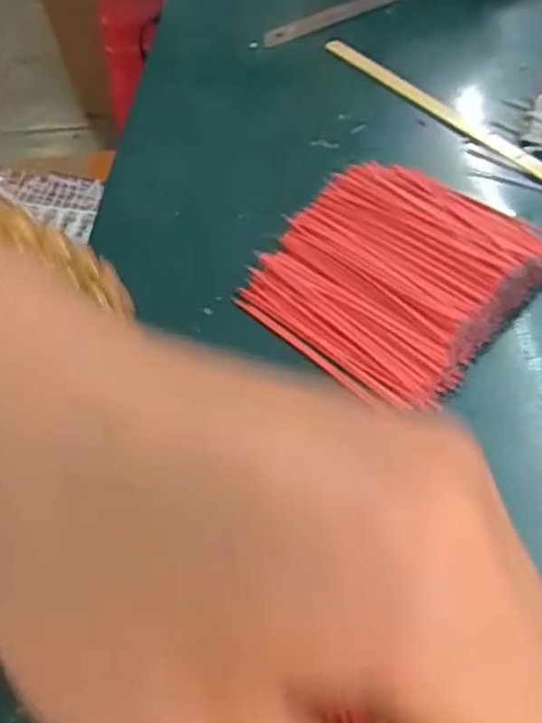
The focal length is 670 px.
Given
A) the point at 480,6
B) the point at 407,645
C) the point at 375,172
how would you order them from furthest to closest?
the point at 480,6, the point at 375,172, the point at 407,645

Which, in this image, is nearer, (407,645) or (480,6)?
(407,645)

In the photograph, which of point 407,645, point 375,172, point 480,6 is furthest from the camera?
point 480,6

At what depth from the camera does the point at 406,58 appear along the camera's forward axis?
0.438 metres

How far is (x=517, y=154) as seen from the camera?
0.298m

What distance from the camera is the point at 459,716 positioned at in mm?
75

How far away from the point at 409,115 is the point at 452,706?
303mm

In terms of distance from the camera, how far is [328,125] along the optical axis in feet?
1.063

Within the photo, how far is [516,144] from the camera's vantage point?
0.304m

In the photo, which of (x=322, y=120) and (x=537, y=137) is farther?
(x=322, y=120)

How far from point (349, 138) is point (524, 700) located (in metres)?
0.284

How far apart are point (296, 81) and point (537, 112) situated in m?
0.135

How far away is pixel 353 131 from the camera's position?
32.1cm

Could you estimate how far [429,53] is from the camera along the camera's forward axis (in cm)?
43.6

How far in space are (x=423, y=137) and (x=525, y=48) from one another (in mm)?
177

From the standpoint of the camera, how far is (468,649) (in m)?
0.072

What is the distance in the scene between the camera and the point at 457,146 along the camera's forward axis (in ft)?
1.021

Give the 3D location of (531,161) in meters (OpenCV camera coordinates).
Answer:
(0.115, -0.088, 0.293)

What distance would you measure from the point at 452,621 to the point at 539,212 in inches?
9.51

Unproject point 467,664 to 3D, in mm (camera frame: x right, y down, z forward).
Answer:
(22, 34, 73)

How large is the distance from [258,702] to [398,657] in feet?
0.069

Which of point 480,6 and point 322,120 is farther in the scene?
point 480,6

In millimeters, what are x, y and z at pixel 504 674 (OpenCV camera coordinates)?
(27, 36, 74)
